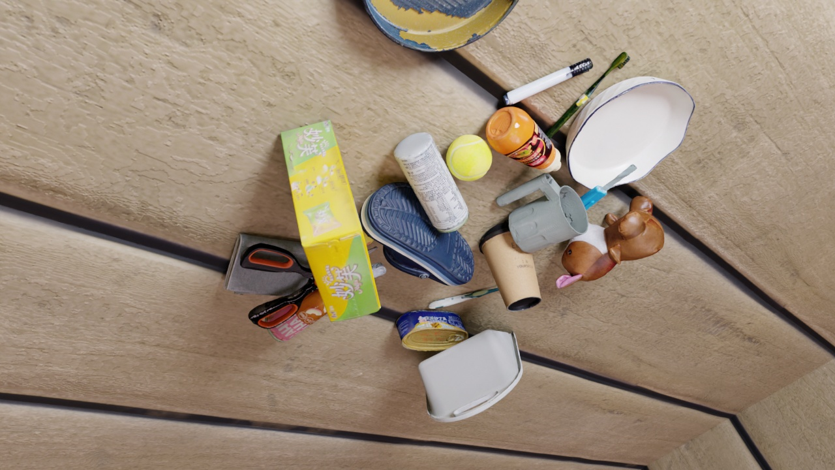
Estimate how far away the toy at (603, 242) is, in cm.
107.8
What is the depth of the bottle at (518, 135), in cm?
87.0
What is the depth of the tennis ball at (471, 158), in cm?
85.4
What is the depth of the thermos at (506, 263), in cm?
103.2
